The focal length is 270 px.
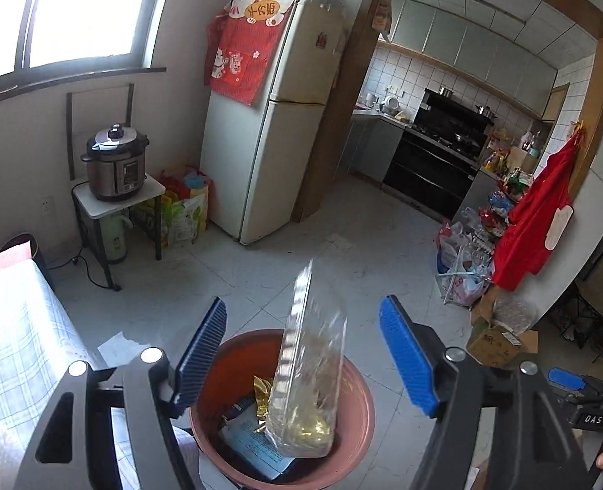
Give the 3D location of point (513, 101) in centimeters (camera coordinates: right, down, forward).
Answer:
(228.0, -150.9, 198.2)

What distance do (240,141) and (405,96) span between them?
99.56 inches

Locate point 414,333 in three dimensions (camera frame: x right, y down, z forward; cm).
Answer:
(4.2, 3.3, 9.3)

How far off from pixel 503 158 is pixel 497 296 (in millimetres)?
1794

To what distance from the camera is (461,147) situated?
2.468 meters

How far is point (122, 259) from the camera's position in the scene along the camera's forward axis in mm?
1226

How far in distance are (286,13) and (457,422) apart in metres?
1.319

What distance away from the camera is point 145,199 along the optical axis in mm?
1014

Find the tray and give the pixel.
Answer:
[306,374]

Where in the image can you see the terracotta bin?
(348, 459)

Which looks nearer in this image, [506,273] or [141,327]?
[141,327]

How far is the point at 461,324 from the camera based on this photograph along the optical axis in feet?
5.125

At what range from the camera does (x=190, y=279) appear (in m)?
1.301

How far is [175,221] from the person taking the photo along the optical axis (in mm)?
1328

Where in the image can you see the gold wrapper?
(262, 397)

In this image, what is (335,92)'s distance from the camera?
4.669ft

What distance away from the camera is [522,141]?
2033mm

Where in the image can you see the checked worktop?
[1,339]

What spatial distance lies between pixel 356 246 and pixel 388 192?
4.225 feet

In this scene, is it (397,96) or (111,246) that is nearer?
(111,246)

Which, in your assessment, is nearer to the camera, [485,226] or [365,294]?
[365,294]
